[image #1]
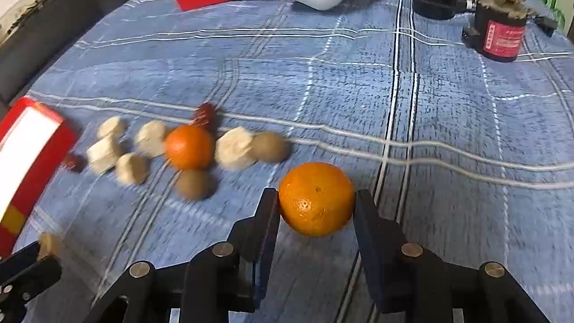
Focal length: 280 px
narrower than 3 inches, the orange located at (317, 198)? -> Yes
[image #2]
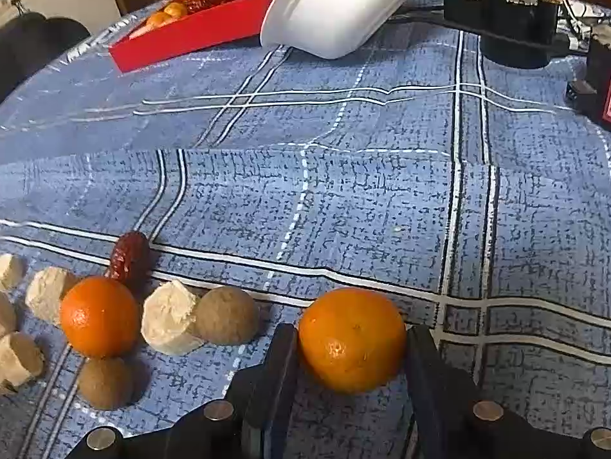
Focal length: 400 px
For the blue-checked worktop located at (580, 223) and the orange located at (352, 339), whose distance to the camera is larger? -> blue-checked worktop
